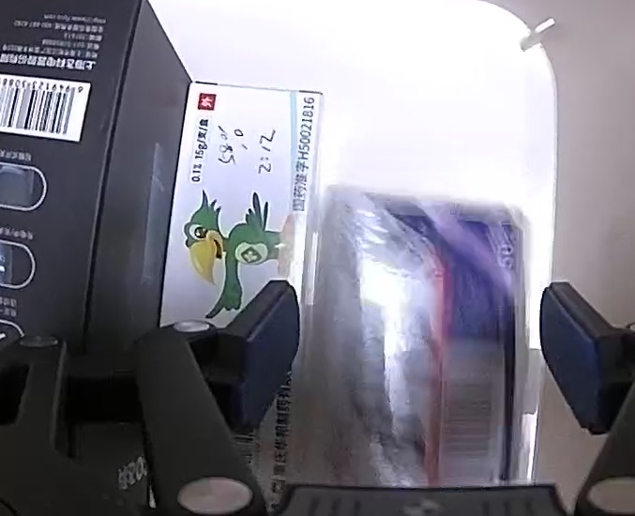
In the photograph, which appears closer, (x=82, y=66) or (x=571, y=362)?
(x=571, y=362)

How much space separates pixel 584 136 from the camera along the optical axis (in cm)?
19.1

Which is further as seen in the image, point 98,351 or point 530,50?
point 530,50

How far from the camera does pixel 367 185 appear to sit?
0.192 meters

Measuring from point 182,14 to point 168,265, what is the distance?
0.085 m

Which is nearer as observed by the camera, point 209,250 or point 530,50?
point 209,250

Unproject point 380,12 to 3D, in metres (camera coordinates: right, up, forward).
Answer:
(0.019, 0.079, 0.214)

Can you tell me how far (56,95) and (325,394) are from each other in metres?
0.097

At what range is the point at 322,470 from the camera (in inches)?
6.93

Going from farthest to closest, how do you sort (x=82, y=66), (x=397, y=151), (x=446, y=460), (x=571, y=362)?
(x=397, y=151) > (x=446, y=460) > (x=82, y=66) > (x=571, y=362)

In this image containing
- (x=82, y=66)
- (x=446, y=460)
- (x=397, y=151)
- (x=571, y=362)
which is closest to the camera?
(x=571, y=362)

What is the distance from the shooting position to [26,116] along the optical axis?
0.445 ft

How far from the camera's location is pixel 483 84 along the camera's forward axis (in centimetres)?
21.3

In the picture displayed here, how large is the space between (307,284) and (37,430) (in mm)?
117

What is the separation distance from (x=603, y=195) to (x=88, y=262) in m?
0.131

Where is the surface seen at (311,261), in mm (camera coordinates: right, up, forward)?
(-2, -1, 185)

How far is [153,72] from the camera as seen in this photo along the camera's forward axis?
15.6 cm

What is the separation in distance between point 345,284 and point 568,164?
80mm

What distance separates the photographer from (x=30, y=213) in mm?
134

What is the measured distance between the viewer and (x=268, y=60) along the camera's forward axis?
8.32 inches

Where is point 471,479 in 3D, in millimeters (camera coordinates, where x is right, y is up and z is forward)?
(38, -59, 173)

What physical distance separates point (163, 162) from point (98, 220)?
0.043 m

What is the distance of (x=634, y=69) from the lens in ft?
0.530
